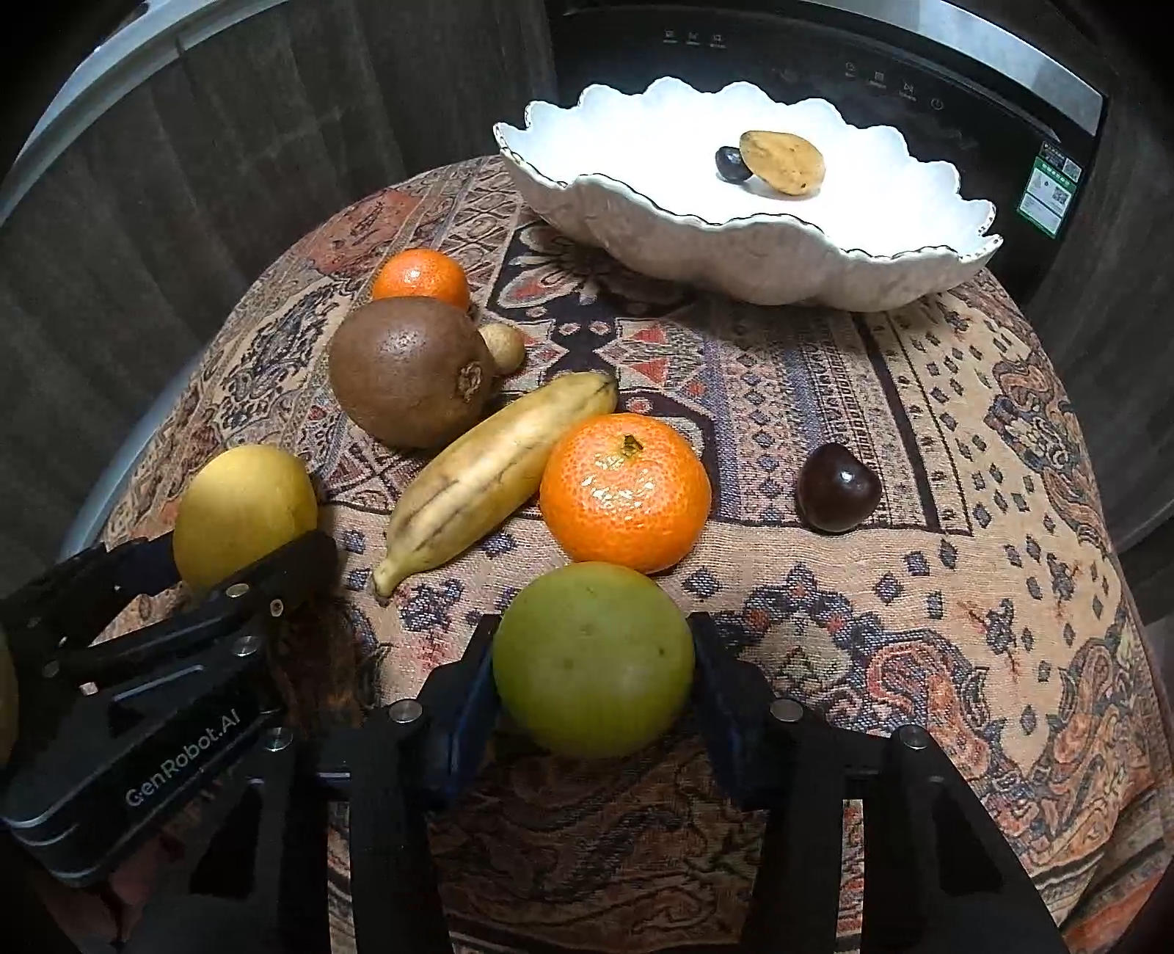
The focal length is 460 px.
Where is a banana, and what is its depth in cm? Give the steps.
Pixel: (491, 468)
Endpoints: (457, 439), (515, 509)
Span in pixels = sqrt((515 - 457)^2 + (509 - 439)^2) = 91 px
Real span: about 2.8 cm
Depth = focal length * real span / span in pixels = 460 * 2.8 / 91 = 14.2 cm
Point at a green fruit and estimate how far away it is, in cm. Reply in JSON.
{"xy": [593, 647], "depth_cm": 8.4}
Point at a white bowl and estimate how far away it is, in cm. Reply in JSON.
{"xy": [845, 256], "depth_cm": 11.7}
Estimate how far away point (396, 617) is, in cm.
13.3
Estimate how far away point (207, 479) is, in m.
0.107
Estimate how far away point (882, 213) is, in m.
0.205
